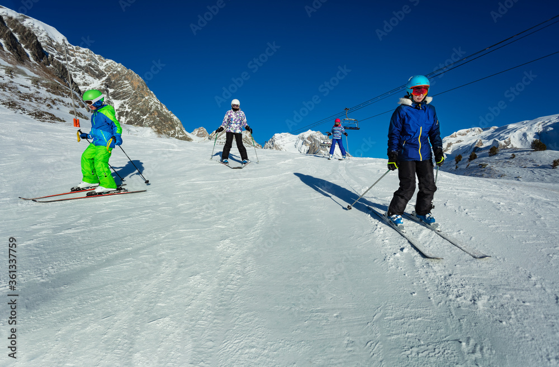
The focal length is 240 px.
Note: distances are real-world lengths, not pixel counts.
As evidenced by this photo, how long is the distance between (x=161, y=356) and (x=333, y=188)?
487 centimetres

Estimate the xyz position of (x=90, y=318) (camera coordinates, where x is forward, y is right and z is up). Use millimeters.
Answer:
(1670, -1293, -925)

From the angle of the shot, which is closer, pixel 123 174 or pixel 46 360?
pixel 46 360

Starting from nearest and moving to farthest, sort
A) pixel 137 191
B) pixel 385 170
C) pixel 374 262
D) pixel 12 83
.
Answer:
1. pixel 374 262
2. pixel 137 191
3. pixel 385 170
4. pixel 12 83

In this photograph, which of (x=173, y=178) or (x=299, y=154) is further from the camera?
(x=299, y=154)

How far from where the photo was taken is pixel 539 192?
488 centimetres

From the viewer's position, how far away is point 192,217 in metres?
3.68

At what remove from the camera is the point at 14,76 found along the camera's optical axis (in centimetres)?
2984

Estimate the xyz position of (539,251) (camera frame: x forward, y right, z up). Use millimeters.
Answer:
(2545, 2711, -709)

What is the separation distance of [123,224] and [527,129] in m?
92.4

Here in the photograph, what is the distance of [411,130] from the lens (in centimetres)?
339

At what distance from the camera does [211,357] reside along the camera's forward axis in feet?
4.74

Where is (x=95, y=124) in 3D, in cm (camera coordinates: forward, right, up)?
(488, -369, 118)

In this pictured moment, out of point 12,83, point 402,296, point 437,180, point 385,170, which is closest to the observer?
point 402,296

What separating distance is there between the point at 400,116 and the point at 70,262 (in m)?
4.23

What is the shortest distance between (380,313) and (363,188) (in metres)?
4.20

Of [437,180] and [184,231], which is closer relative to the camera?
[184,231]

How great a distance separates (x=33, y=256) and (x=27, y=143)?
8.63 m

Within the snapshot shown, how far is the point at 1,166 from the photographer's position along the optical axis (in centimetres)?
574

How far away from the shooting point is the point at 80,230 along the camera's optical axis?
3023mm

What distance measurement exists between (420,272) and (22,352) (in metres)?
2.91

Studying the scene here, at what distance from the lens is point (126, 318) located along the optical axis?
5.51ft

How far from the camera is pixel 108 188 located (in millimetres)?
4793
